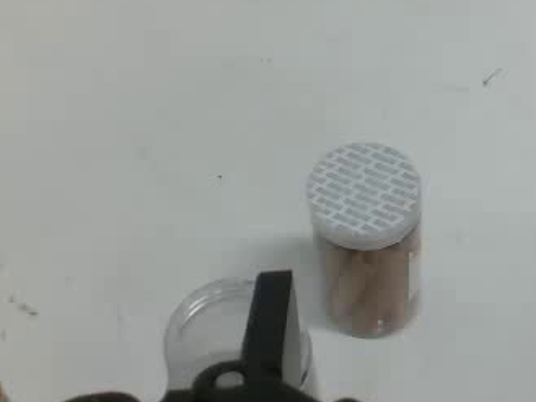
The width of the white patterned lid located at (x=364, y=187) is 0.06 metres.
